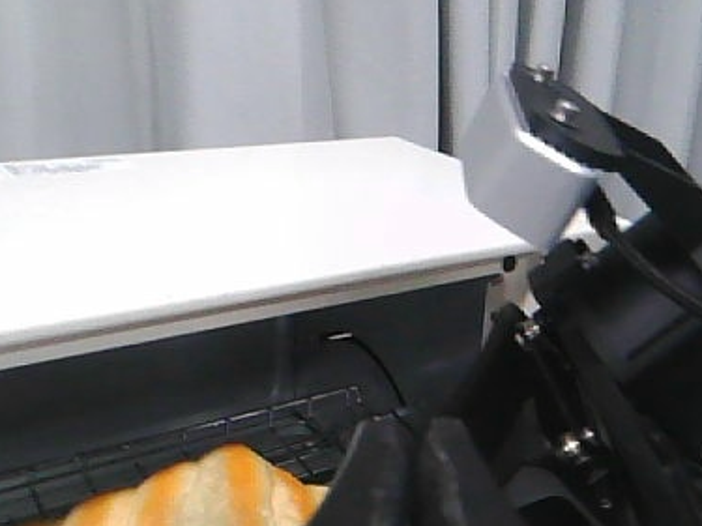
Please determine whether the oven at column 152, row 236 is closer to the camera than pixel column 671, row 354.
no
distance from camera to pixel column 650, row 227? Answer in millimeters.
Around 254 millimeters.
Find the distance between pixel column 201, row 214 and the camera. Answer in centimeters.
I'd say 40.4 centimeters.
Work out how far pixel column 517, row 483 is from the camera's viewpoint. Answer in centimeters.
Pixel column 517, row 483 sits about 25.8 centimeters away.
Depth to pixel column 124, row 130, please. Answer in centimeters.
The camera is 65.2 centimeters from pixel column 124, row 130.
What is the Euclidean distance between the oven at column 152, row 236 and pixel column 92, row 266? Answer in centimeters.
Estimated: 3.8 centimeters.
